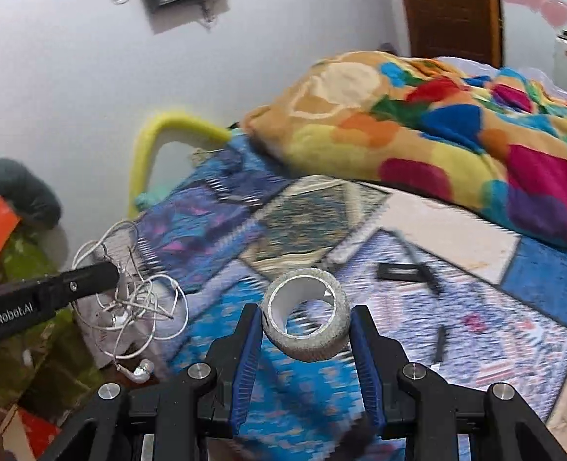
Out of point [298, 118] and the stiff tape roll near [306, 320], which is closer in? the stiff tape roll near [306, 320]
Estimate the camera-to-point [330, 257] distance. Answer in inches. 16.7 inches
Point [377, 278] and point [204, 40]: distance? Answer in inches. 52.2 inches
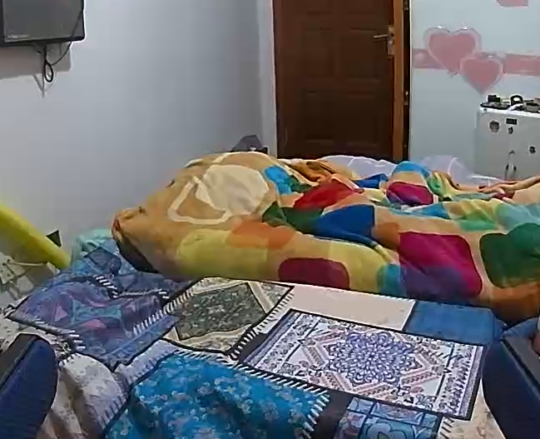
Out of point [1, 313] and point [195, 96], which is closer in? point [1, 313]
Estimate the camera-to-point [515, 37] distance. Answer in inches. 88.3 inches
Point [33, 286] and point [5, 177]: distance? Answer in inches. 16.1 inches
